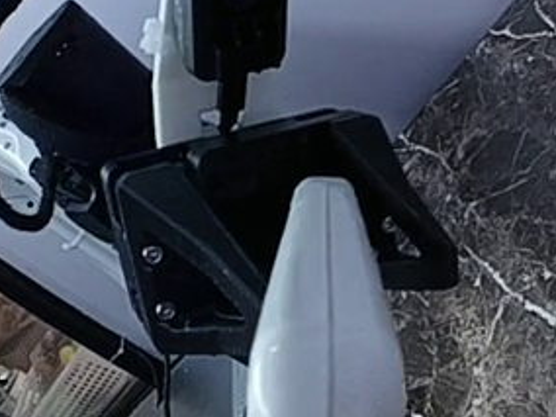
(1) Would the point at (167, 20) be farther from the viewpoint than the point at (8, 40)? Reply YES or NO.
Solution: NO.
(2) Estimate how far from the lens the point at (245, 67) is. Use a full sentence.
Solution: The distance between the lens and the point at (245, 67) is 23.2 cm.
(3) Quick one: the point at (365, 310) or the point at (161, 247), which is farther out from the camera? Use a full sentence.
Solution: Measured from the camera, the farther of the point at (161, 247) and the point at (365, 310) is the point at (161, 247).
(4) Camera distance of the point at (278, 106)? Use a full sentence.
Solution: The depth of the point at (278, 106) is 79.4 cm.
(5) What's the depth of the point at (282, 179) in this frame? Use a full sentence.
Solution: The distance from the camera to the point at (282, 179) is 24.4 cm.
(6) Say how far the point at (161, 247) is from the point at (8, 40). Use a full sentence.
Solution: Taking depth into account, the point at (161, 247) and the point at (8, 40) are 62.2 cm apart.
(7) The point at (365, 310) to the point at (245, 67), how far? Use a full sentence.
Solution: The point at (365, 310) and the point at (245, 67) are 16.7 cm apart.
